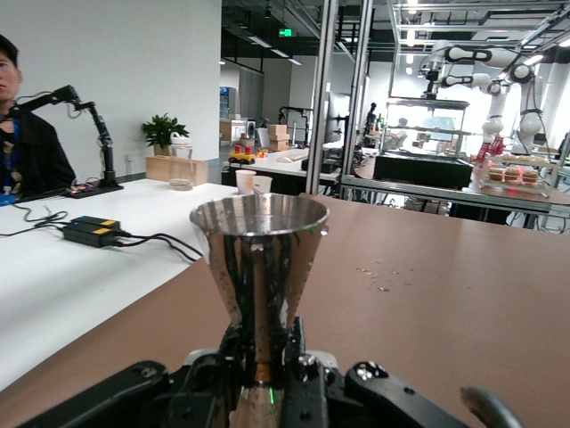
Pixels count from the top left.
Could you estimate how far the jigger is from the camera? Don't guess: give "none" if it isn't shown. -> 10.2 centimeters
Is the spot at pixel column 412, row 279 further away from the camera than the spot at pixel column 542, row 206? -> no
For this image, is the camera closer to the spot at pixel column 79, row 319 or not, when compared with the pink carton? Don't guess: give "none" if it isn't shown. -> none
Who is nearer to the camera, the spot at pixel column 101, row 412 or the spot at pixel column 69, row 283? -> the spot at pixel column 101, row 412
